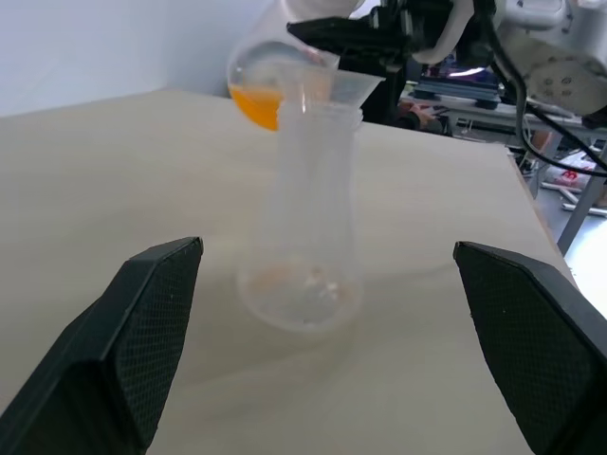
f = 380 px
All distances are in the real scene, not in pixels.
* **est. distance the spot at pixel <484, 327> to the spot at pixel <148, 266>:** 0.076 metres
* **est. distance the spot at pixel <107, 316> to the spot at pixel <510, 267>:** 0.077 metres
* **est. distance the spot at pixel <134, 366> to the spot at pixel <119, 281>:** 0.016 metres
